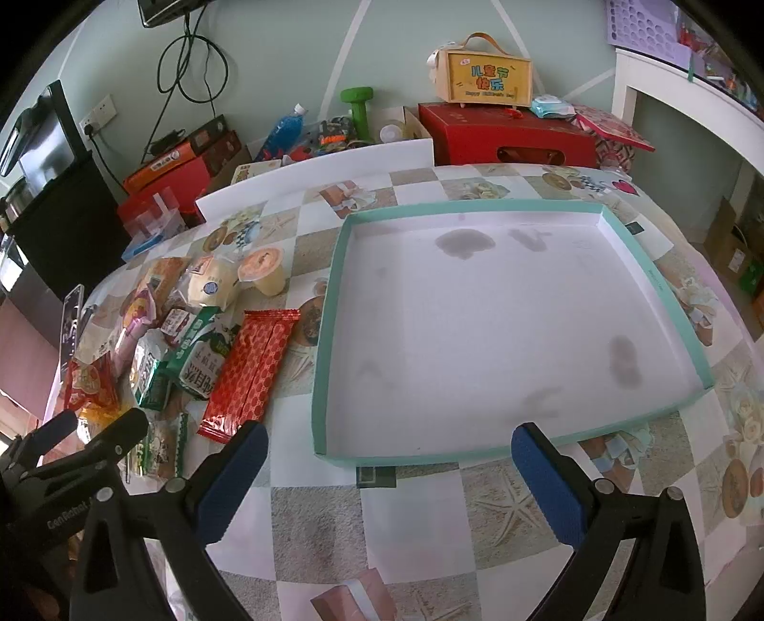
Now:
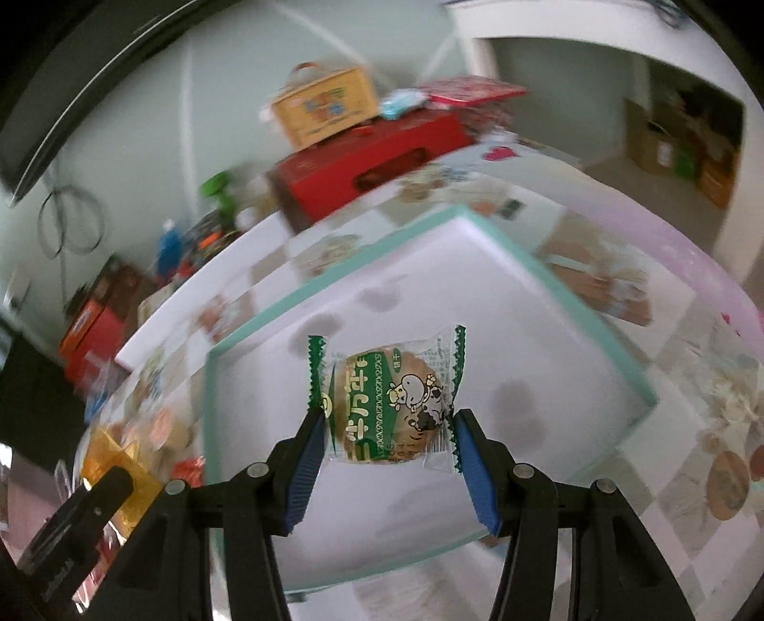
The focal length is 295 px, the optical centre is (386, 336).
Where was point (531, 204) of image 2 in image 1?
[649, 233]
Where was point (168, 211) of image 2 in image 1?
[300, 98]
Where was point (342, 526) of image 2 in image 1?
[471, 406]
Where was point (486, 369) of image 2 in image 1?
[607, 321]
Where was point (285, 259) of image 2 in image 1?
[432, 178]
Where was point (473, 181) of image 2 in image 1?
[607, 196]
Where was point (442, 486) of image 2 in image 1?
[569, 392]
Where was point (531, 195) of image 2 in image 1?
[652, 226]
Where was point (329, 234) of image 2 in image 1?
[479, 177]
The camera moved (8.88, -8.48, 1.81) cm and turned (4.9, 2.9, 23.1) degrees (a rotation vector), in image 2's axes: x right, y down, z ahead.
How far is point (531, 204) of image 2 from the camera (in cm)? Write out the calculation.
In image 1: (649, 233)
Lens distortion: too large to triangulate
Depth ≈ 22.9 cm
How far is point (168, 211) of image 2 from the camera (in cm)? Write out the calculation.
In image 1: (300, 98)
Lens distortion: too large to triangulate
Depth ≈ 50.5 cm
